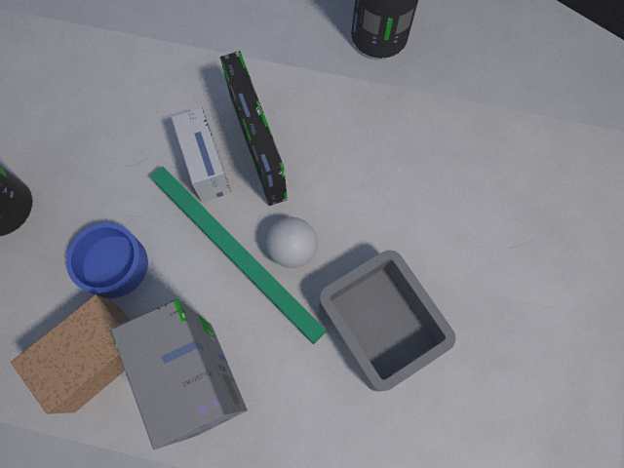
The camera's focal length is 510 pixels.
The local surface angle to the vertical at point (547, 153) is 90°.
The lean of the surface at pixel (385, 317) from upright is 90°.
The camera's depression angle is 72°.
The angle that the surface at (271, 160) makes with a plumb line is 90°.
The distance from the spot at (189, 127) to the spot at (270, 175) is 8 cm.
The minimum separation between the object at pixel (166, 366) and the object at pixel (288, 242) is 7 cm.
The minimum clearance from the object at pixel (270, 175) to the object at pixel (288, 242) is 2 cm.
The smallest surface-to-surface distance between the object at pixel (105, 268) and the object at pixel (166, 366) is 5 cm.
